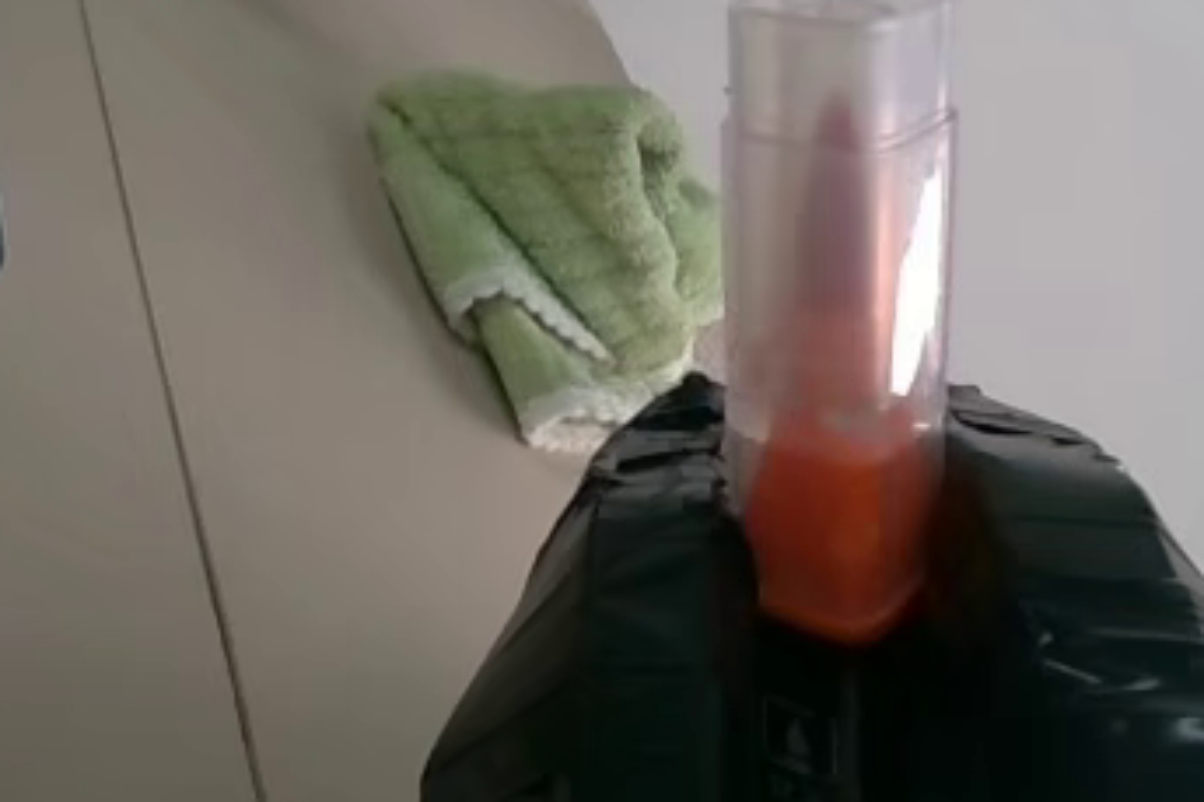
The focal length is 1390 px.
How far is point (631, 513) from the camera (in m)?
0.072
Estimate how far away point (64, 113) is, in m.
0.340
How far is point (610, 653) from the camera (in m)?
0.064
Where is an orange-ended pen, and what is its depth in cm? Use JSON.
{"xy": [841, 117], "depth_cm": 6.9}
